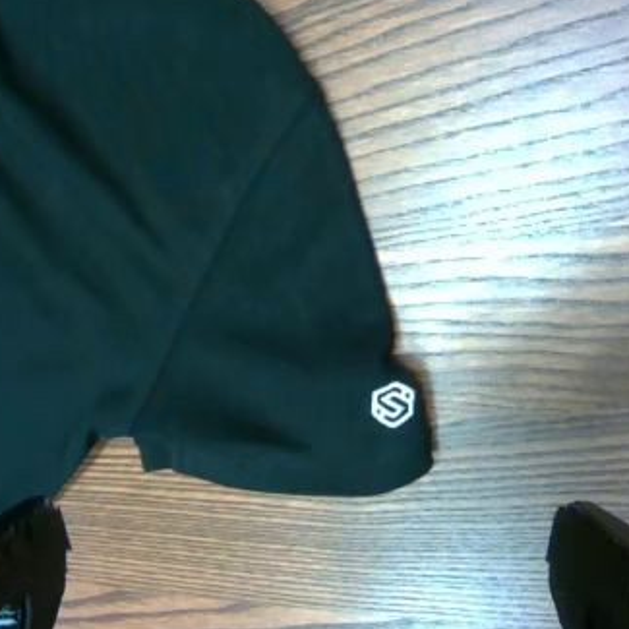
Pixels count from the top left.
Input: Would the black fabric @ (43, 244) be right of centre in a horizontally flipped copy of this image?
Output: yes
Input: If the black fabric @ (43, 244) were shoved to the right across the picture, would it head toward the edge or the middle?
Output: the middle
